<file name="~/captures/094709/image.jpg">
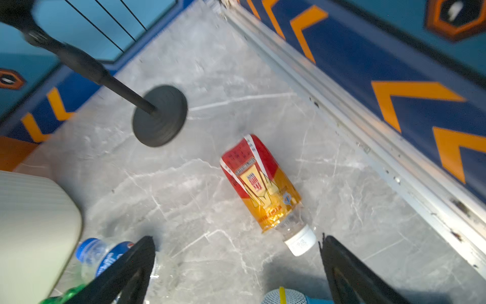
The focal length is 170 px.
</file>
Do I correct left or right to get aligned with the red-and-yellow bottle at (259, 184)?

right

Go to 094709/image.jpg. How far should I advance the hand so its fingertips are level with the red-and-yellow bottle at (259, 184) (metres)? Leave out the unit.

0.083

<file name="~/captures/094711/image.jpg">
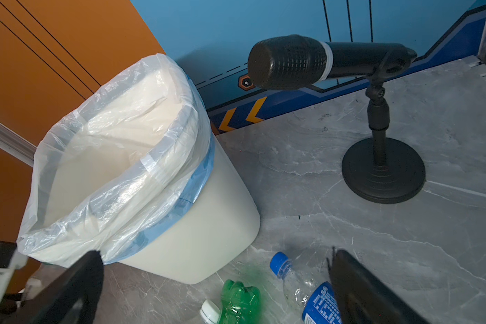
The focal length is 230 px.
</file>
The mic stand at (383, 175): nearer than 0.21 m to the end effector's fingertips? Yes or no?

No

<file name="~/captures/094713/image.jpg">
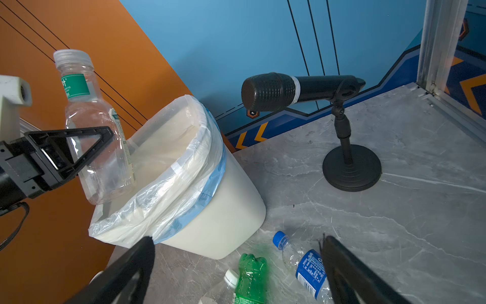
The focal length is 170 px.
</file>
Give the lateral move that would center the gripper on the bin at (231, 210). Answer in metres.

0.009 to the left

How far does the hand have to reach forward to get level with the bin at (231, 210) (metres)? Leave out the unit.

0.186

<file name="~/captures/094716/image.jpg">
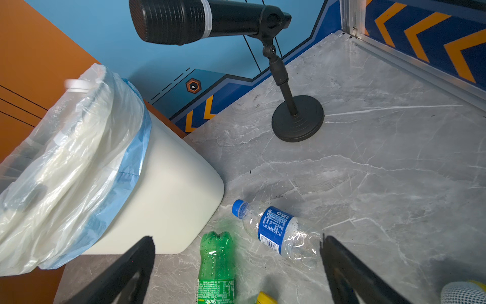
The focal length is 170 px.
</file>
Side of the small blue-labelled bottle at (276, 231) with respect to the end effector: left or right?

right

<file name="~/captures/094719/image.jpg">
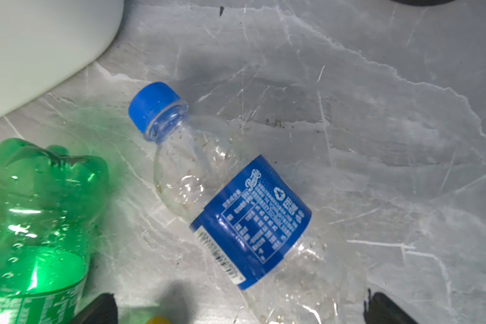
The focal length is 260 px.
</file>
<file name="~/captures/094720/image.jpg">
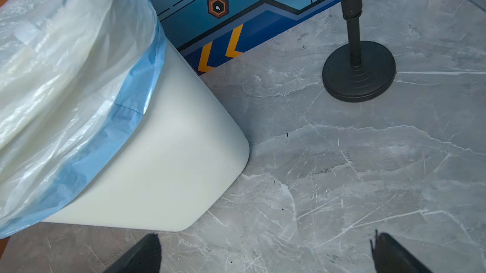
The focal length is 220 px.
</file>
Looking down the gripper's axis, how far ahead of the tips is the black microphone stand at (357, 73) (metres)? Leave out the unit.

0.282

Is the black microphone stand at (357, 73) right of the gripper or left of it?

right

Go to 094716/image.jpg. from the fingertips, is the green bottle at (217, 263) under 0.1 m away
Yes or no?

No

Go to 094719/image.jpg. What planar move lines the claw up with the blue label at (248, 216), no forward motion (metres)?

0.005 to the right / 0.010 up

